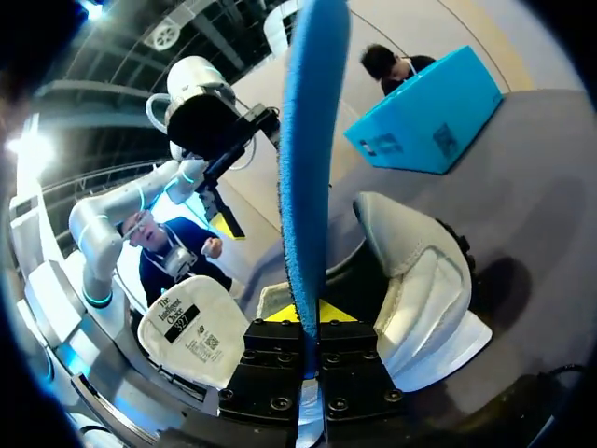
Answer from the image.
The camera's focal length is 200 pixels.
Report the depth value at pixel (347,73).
129.6 cm

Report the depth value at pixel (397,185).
35.5 cm

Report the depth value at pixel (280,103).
138.3 cm

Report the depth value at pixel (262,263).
78.7 cm

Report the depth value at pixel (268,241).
207.8 cm

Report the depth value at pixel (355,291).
12.7 cm

